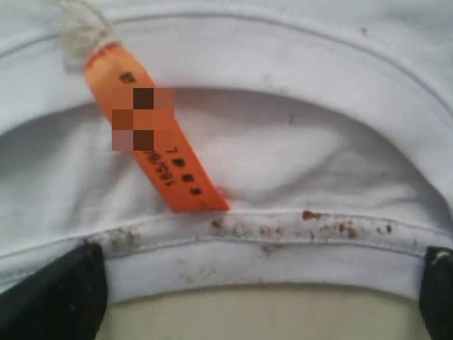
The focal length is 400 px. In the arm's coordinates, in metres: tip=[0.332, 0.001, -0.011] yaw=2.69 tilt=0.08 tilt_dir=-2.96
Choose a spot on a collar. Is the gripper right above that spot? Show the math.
Collar: at (271, 252)
Spot straight below the gripper: (266, 269)
Gap right in the image ≈ 0.002 m
Gap up in the image ≈ 0.007 m
Image right, in the arm's axes = (cos(yaw), sin(yaw)) = (cos(2.69), sin(2.69)) = (-0.900, 0.436)
Image up, in the arm's axes = (-sin(yaw), cos(yaw)) = (-0.436, -0.900)
Move = gap right × image right + gap up × image up = 0.002 × (-0.900, 0.436) + 0.007 × (-0.436, -0.900) = (-0.005, -0.005) m
Target = tip + move = (0.332, 0.001) + (-0.005, -0.005) = (0.327, -0.004) m
Distance to move = √((-0.005)² + (-0.005)²) = 0.007 m
Lined up (within 0.02 m)? 0.007 < 0.02, so yes
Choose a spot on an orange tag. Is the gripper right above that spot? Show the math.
Orange tag: at (152, 132)
Spot straight below the gripper: (266, 269)
Gap right in the image ≈ -0.029 m
Gap up in the image ≈ 0.045 m
Image right, in the arm's axes = (cos(yaw), sin(yaw)) = (cos(2.69), sin(2.69)) = (-0.900, 0.436)
Image up, in the arm's axes = (-sin(yaw), cos(yaw)) = (-0.436, -0.900)
Move = gap right × image right + gap up × image up = -0.029 × (-0.900, 0.436) + 0.045 × (-0.436, -0.900) = (0.006, -0.053) m
Target = tip + move = (0.332, 0.001) + (0.006, -0.053) = (0.338, -0.052) m
Distance to move = √(0.006² + (-0.053)²) = 0.053 m
Lined up (within 0.02 m)? 0.053 ≥ 0.02, so no
